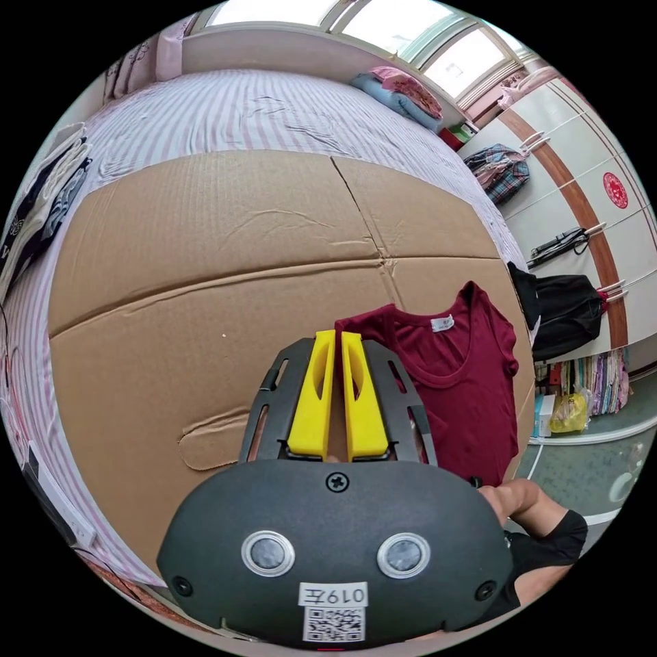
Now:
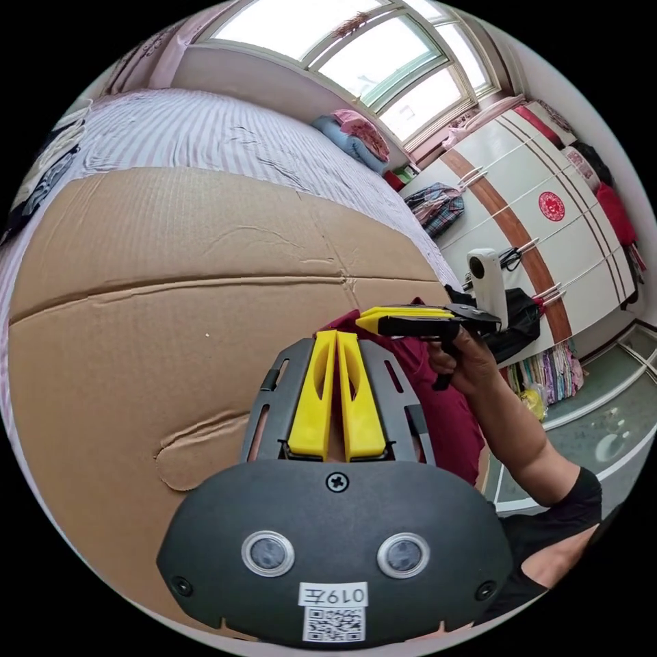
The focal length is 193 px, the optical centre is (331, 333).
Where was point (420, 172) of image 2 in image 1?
[478, 131]
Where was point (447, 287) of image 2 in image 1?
[509, 264]
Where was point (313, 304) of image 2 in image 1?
[340, 294]
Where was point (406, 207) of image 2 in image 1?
[466, 168]
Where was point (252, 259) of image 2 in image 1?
[272, 248]
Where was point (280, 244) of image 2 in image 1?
[306, 226]
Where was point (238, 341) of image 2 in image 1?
[254, 341]
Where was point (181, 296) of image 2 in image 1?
[199, 298]
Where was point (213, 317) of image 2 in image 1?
[230, 318]
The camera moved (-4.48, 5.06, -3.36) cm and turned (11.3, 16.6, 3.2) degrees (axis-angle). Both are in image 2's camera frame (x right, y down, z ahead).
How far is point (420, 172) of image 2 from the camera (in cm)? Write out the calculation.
In image 1: (478, 131)
Lens distortion: too large to triangulate
Estimated depth ≈ 226.8 cm
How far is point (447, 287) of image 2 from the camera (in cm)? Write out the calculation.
In image 1: (509, 264)
Lens distortion: too large to triangulate
Estimated depth ≈ 113.5 cm
